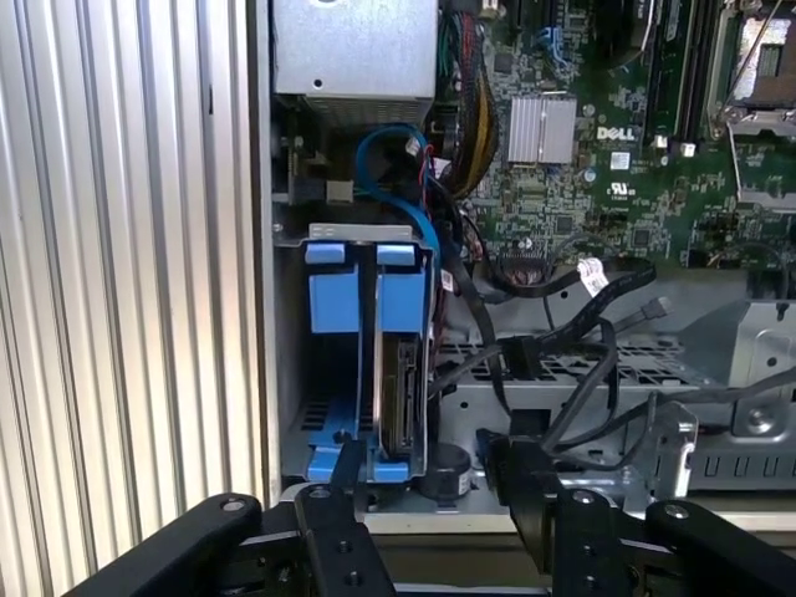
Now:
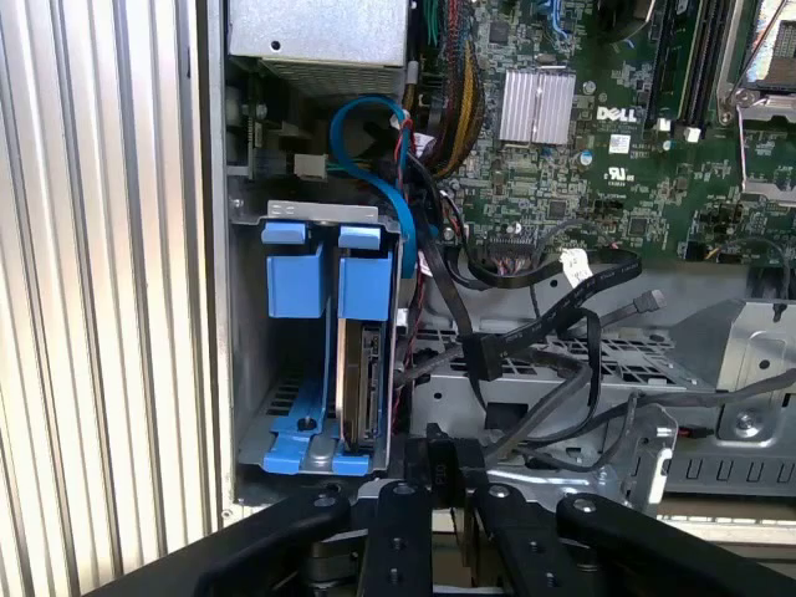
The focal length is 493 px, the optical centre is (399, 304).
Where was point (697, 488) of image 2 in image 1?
[716, 485]
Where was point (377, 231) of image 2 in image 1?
[411, 249]
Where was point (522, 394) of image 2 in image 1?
[545, 400]
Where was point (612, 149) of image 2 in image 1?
[613, 166]
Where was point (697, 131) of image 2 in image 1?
[692, 146]
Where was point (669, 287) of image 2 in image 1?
[674, 294]
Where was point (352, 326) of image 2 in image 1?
[389, 338]
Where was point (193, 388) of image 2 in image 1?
[217, 411]
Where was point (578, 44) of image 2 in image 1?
[577, 70]
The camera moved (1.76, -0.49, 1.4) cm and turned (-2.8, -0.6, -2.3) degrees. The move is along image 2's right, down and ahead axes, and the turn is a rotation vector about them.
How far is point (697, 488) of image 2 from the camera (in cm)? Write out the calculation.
Same point in image 1: (716, 485)
Lens distortion: small
With the camera's turn undone = (716, 485) rotated by (2.8, 0.6, 2.3) degrees = (711, 472)
Shift in y = 472 - 488 = -16 px
Pixels from centre = 472 - 304 = 168 px
Depth = (focal length × move down - pixels from centre × move ahead) / shift = (493 × (-0.49) - 168 × 1.4) / (-16) = (-241.57 - 235.2) / (-16) = -476.77 / (-16) = 29.8 cm
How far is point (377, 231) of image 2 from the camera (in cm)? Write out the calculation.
Same point in image 1: (411, 249)
Lens distortion: small
With the camera's turn undone = (411, 249) rotated by (2.8, 0.6, 2.3) degrees = (419, 225)
Shift in x = 419 - 377 = 42 px
Pixels from centre = 419 - 399 = 20 px
Depth = (focal length × move right - pixels from centre × move ahead) / shift = (493 × 1.76 - 20 × 1.4) / 42 = (867.68 - 28) / 42 = 839.68 / 42 = 20.0 cm
